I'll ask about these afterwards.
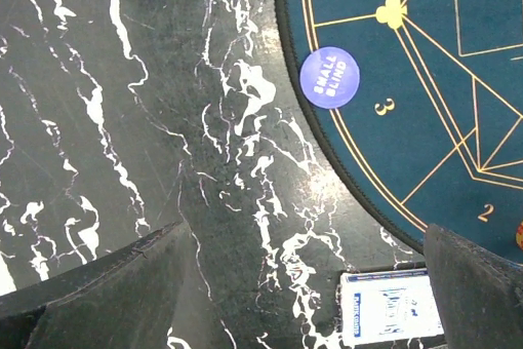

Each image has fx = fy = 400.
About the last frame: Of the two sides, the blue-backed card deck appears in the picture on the right.
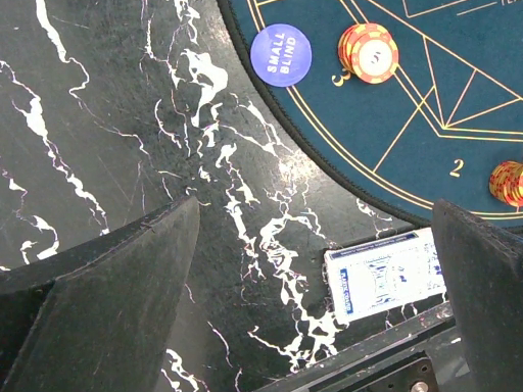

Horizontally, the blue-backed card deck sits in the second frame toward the right.
